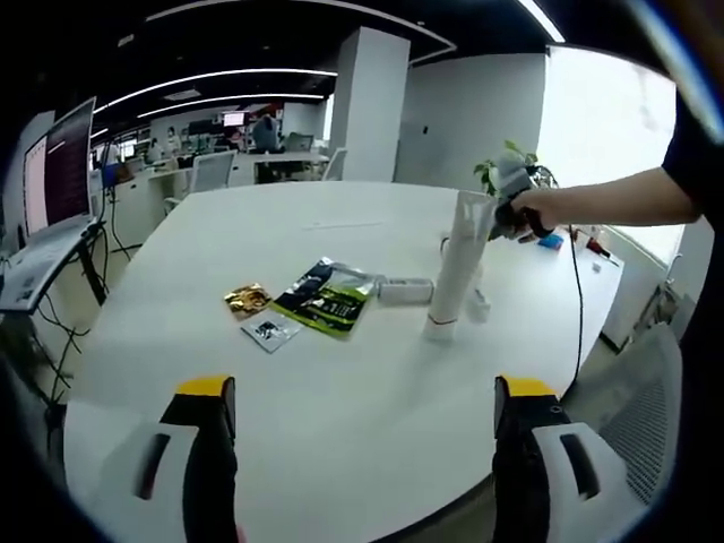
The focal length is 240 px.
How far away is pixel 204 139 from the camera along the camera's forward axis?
12.392 ft

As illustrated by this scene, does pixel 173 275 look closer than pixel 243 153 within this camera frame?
Yes

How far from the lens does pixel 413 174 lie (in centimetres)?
357.3

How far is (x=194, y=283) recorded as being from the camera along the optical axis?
0.33 meters

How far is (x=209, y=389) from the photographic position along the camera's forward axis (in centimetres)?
7.7

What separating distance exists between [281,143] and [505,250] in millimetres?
4083

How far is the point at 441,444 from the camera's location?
174 millimetres

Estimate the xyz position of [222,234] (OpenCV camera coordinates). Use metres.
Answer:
(-0.344, -0.088, 0.493)

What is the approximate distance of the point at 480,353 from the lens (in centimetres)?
27.9

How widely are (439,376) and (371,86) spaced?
3161mm

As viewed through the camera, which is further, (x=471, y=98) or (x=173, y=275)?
(x=471, y=98)

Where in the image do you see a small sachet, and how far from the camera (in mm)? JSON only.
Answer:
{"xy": [269, 330], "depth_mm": 274}

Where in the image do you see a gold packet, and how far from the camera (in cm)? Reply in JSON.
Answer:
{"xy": [247, 298], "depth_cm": 31.8}

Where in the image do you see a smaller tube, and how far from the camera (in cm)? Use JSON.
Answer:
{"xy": [403, 291], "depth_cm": 34.7}

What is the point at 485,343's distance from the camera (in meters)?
0.29

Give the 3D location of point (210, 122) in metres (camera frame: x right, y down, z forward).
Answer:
(-3.422, -3.273, 3.677)

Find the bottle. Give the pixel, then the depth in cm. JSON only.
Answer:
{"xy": [459, 265], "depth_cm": 23.7}

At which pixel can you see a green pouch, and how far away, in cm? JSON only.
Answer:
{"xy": [326, 295], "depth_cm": 34.5}

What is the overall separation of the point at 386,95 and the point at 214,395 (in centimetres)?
329.4

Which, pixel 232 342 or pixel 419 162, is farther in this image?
pixel 419 162

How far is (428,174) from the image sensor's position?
329.4 centimetres

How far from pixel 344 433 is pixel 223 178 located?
6.321 ft
